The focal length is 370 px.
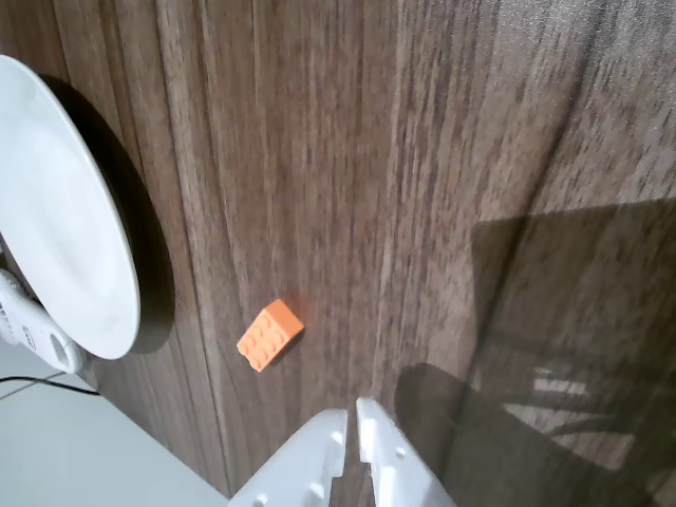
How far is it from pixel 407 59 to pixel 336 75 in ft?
0.073

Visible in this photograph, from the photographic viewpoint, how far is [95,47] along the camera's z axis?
178 mm

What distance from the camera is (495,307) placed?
4.22 inches

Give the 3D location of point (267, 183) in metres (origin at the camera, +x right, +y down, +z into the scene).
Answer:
(-0.016, -0.037, 0.142)

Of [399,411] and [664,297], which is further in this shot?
[399,411]

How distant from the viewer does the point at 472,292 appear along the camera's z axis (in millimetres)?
109

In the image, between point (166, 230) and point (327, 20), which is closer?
point (327, 20)

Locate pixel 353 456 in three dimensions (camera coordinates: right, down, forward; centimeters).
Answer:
(2.1, 8.4, 17.2)

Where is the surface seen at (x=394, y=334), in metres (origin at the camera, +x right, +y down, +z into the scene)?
(0.031, 0.021, 0.132)

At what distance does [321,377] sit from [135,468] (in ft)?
0.885

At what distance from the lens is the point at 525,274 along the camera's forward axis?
9.9 centimetres

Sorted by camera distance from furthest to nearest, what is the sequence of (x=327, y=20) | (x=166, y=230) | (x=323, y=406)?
(x=166, y=230) → (x=323, y=406) → (x=327, y=20)

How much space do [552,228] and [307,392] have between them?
0.404 feet

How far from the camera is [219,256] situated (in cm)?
17.8

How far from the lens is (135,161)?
0.629 ft

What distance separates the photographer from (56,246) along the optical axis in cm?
27.7

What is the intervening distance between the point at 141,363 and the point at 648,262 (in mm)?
303

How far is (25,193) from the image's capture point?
0.269m

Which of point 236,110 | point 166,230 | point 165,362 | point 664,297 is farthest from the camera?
point 165,362

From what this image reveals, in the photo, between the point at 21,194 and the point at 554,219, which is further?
the point at 21,194

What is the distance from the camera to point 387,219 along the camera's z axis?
118 millimetres

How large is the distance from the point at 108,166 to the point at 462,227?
19.7cm

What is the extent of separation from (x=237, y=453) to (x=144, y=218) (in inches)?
6.38
